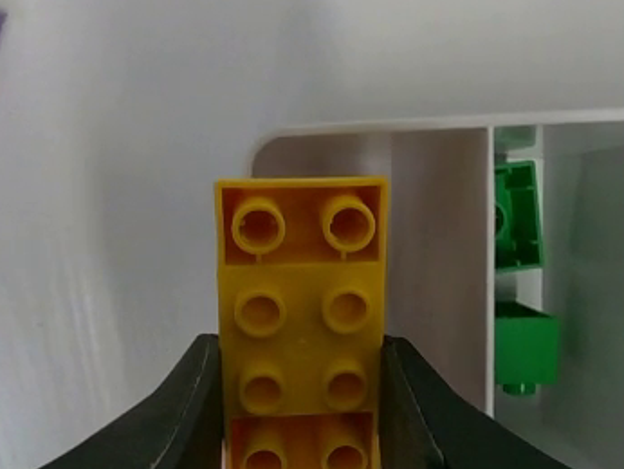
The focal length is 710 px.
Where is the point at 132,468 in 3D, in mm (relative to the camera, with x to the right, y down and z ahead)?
(-20, 27, 80)

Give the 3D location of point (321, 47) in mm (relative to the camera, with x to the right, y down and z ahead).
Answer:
(3, -59, 224)

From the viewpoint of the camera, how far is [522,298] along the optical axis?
0.225 m

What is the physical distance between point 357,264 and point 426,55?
11.7 cm

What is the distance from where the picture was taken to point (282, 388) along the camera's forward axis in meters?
0.132

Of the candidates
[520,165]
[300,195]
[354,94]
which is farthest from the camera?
[354,94]

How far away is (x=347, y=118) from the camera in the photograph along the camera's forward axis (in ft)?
0.742

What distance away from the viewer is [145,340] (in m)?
0.223

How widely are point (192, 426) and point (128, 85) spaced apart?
148 mm

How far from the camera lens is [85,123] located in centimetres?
21.8

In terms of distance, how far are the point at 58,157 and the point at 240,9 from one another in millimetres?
72

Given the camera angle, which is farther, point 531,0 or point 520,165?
point 531,0

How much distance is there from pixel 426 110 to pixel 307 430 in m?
0.124

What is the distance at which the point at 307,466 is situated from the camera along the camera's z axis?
0.454 ft

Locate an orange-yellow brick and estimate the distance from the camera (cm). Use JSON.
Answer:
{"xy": [302, 258], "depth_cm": 13.4}

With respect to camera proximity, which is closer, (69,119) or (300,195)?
(300,195)

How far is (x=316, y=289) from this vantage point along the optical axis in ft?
0.438

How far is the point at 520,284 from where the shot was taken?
8.82 inches
